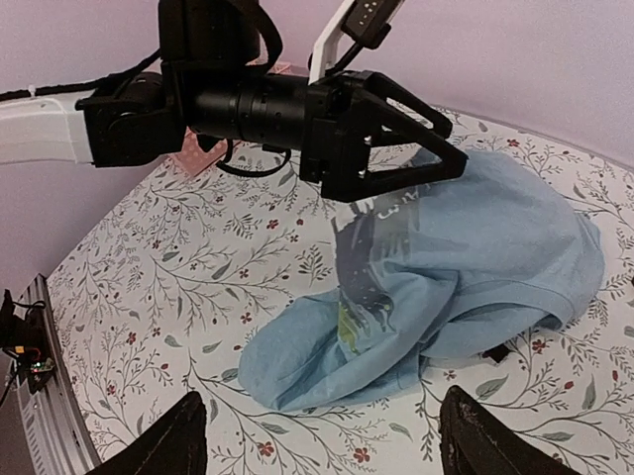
the clothing lateral side relative to the gripper: right
jaw tips to the clothing forward along the approach axis (inches): 5.2
